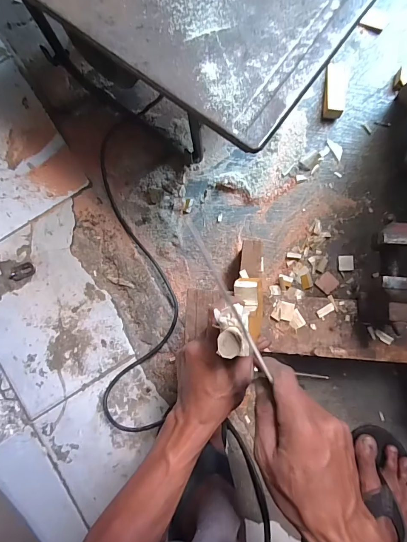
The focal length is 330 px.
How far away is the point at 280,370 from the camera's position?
293 mm

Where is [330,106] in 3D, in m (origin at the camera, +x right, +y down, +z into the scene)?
(0.219, -0.283, 0.564)

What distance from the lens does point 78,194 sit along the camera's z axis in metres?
0.590

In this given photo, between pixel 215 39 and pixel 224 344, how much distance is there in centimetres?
32.0

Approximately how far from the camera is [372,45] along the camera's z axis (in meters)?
0.590

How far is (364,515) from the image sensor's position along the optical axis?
26.4 centimetres

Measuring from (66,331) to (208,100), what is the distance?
432 mm

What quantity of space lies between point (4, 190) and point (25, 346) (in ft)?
0.917

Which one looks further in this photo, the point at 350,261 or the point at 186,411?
the point at 350,261

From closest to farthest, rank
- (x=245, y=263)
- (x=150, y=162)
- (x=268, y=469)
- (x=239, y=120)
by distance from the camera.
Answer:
1. (x=268, y=469)
2. (x=239, y=120)
3. (x=245, y=263)
4. (x=150, y=162)

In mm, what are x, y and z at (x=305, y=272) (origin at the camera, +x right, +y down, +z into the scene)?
(176, 2, 561)

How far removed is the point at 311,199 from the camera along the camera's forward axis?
1.886ft

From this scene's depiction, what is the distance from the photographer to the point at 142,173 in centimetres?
60.9

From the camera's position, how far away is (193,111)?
350 millimetres

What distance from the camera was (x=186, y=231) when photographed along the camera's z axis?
0.583m

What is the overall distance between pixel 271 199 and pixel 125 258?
0.278 metres

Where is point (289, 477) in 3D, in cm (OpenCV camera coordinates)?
(6.8, 16.3, 25.8)

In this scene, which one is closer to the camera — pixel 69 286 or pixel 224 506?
pixel 224 506

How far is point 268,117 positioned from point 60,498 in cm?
64.5

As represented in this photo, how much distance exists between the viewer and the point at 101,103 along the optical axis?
0.612 m

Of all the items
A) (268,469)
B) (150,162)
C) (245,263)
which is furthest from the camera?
(150,162)

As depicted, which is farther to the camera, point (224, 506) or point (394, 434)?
point (394, 434)

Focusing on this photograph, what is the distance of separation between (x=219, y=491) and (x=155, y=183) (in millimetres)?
502
